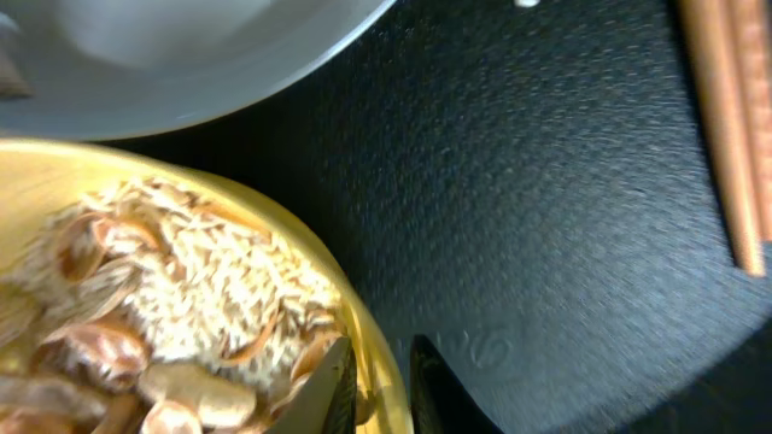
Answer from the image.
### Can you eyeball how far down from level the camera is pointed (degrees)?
74 degrees.

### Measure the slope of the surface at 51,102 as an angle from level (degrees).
31 degrees.

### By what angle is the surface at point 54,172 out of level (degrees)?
23 degrees.

